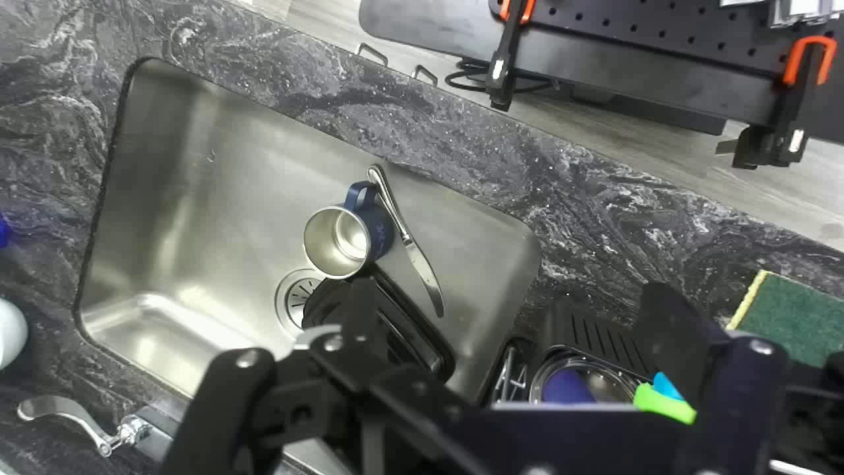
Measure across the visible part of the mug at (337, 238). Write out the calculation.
Real size ≈ 11.7 cm
Edges: (307, 259), (383, 209)
Apparent size = √((383 − 307)² + (259 − 209)²) = 91 px
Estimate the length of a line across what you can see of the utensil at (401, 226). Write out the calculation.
Real size ≈ 22.2 cm
Edges: (371, 165), (444, 311)
Apparent size = √((444 − 371)² + (311 − 165)²) = 163 px
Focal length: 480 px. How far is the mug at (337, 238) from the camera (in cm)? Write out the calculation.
Depth = focal length × real size / apparent size = 480 × 11.7 / 91 = 61.7 cm
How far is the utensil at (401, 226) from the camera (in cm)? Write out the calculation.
Depth = focal length × real size / apparent size = 480 × 22.2 / 163 = 65.4 cm
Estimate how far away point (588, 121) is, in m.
1.330
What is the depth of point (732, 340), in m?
0.121
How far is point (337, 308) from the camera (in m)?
0.663
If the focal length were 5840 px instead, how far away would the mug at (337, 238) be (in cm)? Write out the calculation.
Depth = focal length × real size / apparent size = 5840 × 11.7 / 91 = 750.9 cm
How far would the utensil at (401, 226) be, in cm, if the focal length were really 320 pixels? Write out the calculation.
Depth = focal length × real size / apparent size = 320 × 22.2 / 163 = 43.6 cm
